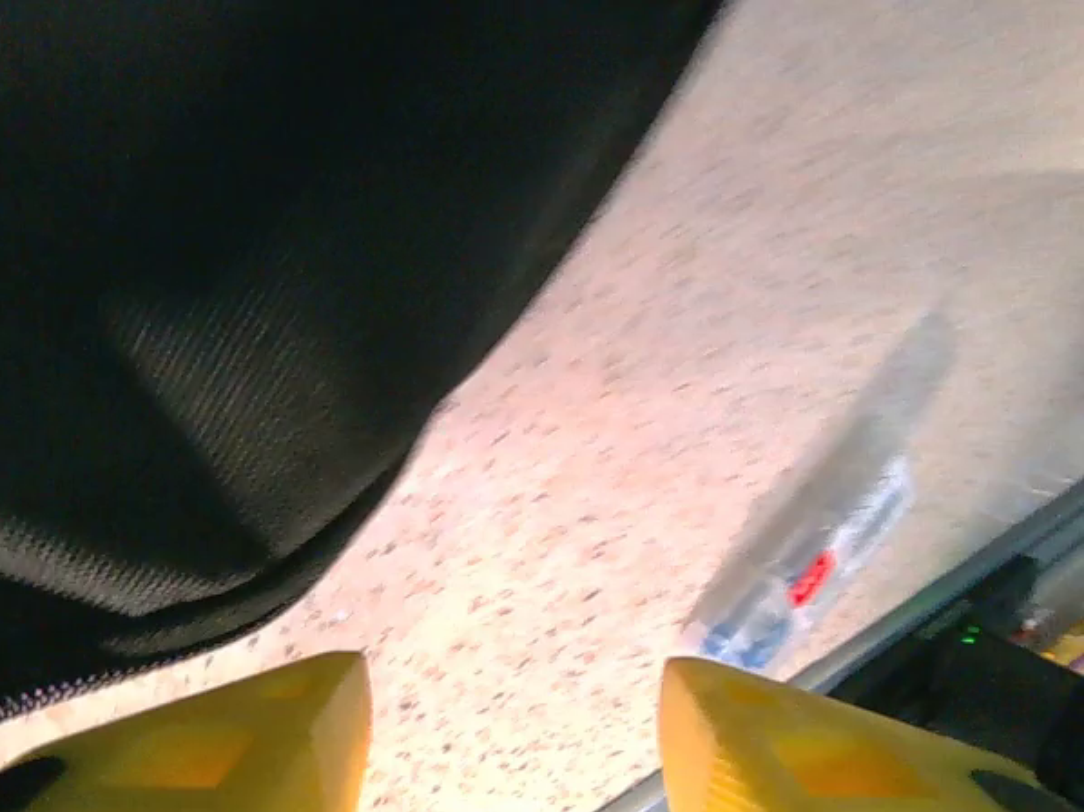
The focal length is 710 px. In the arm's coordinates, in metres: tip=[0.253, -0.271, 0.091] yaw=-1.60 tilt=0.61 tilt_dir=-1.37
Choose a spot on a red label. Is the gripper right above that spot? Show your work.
Red label: pixel (809, 582)
Going straight down, the gripper lands at: (301, 474)
Error right in the picture ≈ 0.183 m
Error up in the picture ≈ -0.081 m
Picture right, in the arm's axes = (cos(yaw), sin(yaw)) = (cos(-1.60), sin(-1.60)) = (-0.029, -1.000)
Picture up, in the arm's axes = (-sin(yaw), cos(yaw)) = (1.000, -0.029)
Move = error right × picture right + error up × picture up = 0.183 × (-0.029, -1.000) + (-0.081) × (1.000, -0.029) = (-0.086, -0.181) m
New position = tip + move = (0.253, -0.271) + (-0.086, -0.181) = (0.167, -0.452) m
Distance to move = √((-0.086)² + (-0.181)²) = 0.200 m
Lined up (within 0.02 m)? 0.200 ≥ 0.02, so no
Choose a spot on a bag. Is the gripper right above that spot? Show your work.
Bag: pixel (196, 272)
Going straight down, the gripper lands at: (301, 474)
Error right in the picture ≈ -0.019 m
Error up in the picture ≈ 0.049 m
Picture right, in the arm's axes = (cos(yaw), sin(yaw)) = (cos(-1.60), sin(-1.60)) = (-0.029, -1.000)
Picture up, in the arm's axes = (-sin(yaw), cos(yaw)) = (1.000, -0.029)
Move = error right × picture right + error up × picture up = -0.019 × (-0.029, -1.000) + 0.049 × (1.000, -0.029) = (0.050, 0.018) m
New position = tip + move = (0.253, -0.271) + (0.050, 0.018) = (0.303, -0.253) m
Distance to move = √(0.050² + 0.018²) = 0.053 m
Lined up (within 0.02 m)? 0.053 ≥ 0.02, so no
